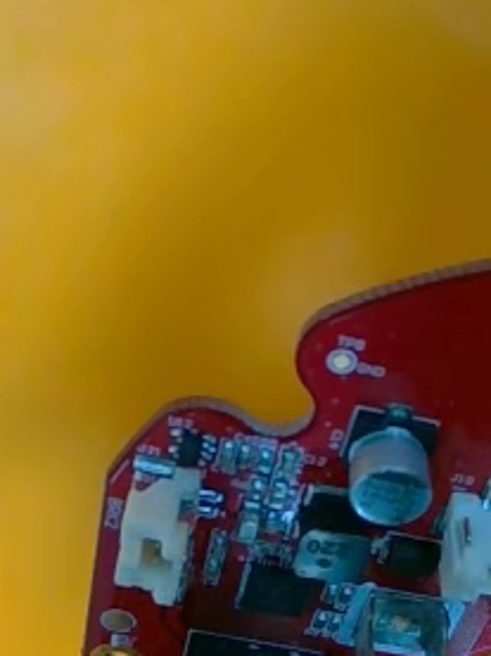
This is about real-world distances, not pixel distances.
What distance separates pixel (321, 84) from pixel (423, 39)? Answer in a sentence. Pixel (423, 39) lies at a distance from pixel (321, 84) of about 1.3 cm.
i need the depth for pixel (276, 399)
Answer in a sentence. Seen from the camera, pixel (276, 399) lies at a depth of 12.5 cm.
Estimate the distance between the camera and pixel (207, 325). Answer in a sentence. The range from the camera to pixel (207, 325) is 11.9 cm.
